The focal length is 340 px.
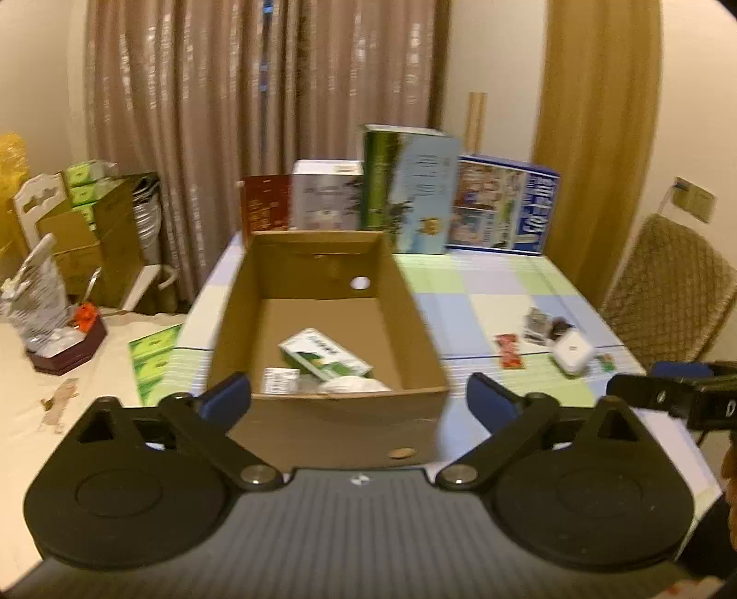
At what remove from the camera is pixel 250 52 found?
3.999ft

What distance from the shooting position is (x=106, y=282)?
93.9 centimetres

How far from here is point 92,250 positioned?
34.33 inches

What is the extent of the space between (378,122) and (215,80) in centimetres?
81.2

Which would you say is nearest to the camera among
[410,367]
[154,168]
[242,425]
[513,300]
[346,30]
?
[242,425]

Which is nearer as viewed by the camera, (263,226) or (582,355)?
(582,355)

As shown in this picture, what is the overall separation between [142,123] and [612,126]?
198.0cm

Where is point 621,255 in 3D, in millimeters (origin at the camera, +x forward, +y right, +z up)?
(986, 954, 133)

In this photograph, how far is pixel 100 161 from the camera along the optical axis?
104.1cm

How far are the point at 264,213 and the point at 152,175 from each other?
111.1 centimetres

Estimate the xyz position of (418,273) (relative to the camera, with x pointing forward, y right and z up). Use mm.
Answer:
(710, 121, 39)

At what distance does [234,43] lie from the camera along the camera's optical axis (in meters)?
1.171

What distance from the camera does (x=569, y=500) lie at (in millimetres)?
45

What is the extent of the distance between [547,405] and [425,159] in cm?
65.6

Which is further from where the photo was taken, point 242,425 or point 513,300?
point 513,300

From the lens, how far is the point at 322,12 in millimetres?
1158

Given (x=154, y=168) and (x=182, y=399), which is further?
(x=154, y=168)

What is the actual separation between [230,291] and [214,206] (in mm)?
1426

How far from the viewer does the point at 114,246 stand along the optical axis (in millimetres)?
1009

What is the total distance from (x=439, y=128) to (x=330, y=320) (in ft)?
4.392

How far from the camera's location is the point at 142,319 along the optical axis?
92.0 cm

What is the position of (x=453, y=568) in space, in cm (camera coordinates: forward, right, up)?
(3.7, 1.4, -4.1)

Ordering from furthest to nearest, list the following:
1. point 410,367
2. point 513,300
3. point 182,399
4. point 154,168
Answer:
point 154,168 > point 513,300 > point 410,367 > point 182,399
